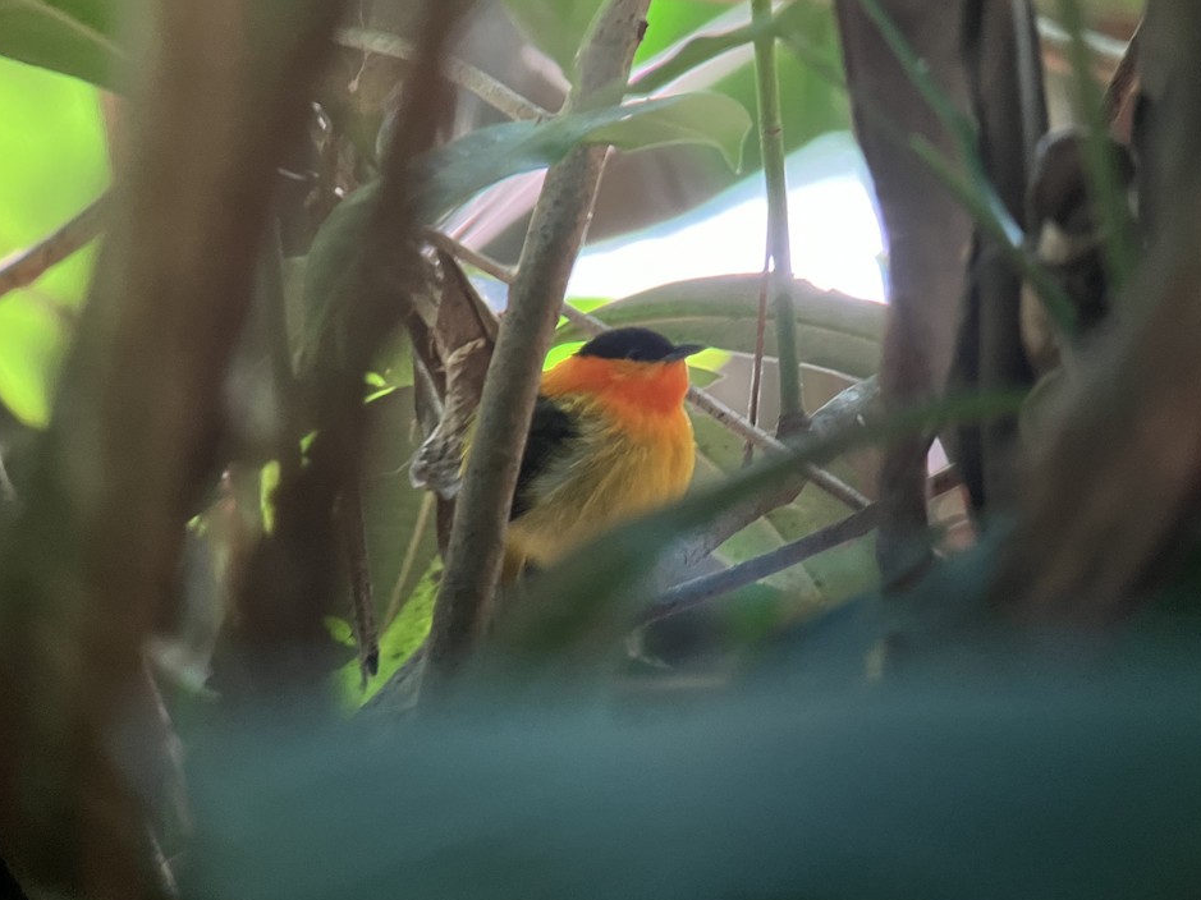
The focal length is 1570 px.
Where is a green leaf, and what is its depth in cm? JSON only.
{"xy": [496, 165], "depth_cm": 34.3}
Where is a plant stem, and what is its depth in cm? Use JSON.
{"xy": [533, 340], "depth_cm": 39.9}
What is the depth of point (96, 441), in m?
0.262
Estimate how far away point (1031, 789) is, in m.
0.255
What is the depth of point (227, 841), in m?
0.266
